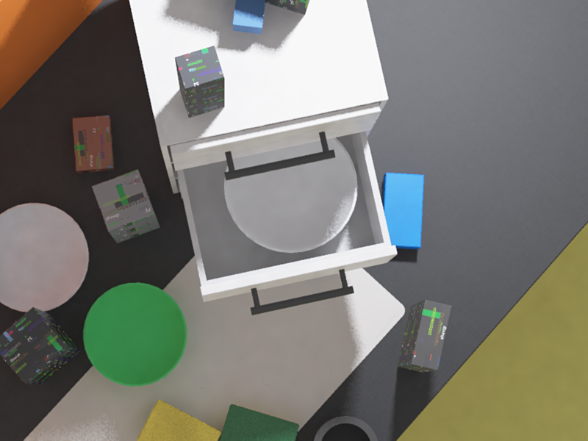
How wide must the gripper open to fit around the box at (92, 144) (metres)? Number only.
0.06
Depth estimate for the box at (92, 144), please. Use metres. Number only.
2.46
